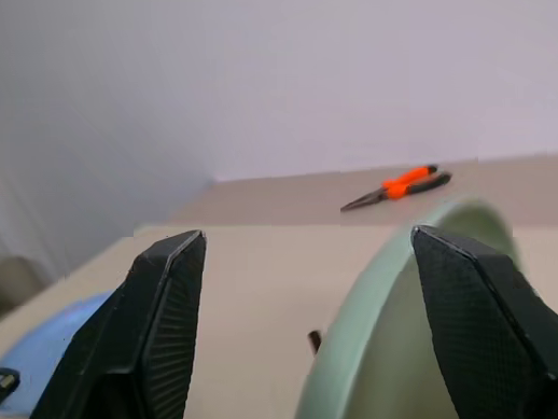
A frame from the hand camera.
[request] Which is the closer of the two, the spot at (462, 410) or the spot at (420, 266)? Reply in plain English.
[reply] Looking at the spot at (462, 410) and the spot at (420, 266), what sits nearer the lens is the spot at (462, 410).
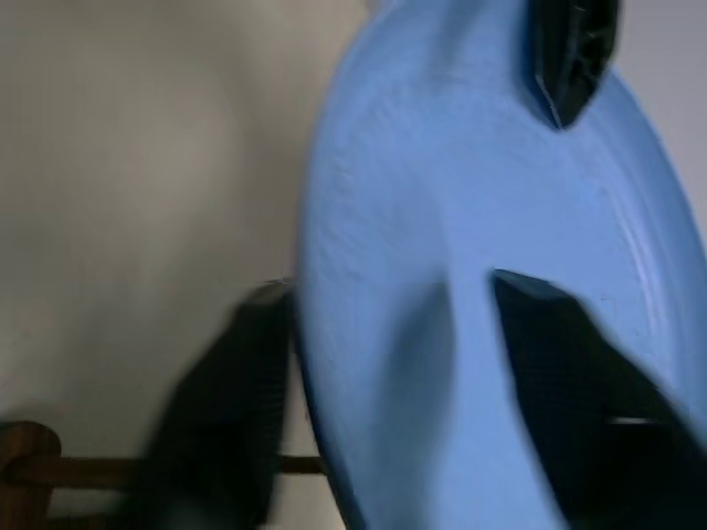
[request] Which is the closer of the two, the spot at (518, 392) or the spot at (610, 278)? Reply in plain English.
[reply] Looking at the spot at (518, 392) and the spot at (610, 278), what sits nearer the lens is the spot at (518, 392).
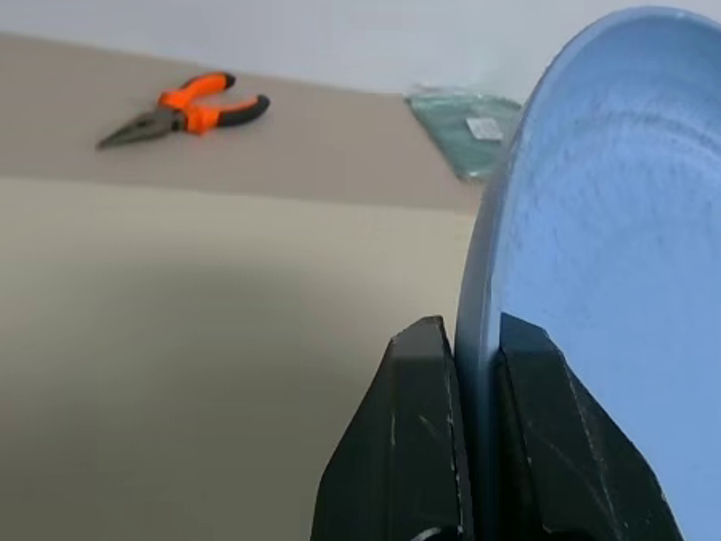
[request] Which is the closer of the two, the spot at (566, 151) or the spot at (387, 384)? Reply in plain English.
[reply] Looking at the spot at (566, 151) and the spot at (387, 384), what sits nearer the lens is the spot at (387, 384).
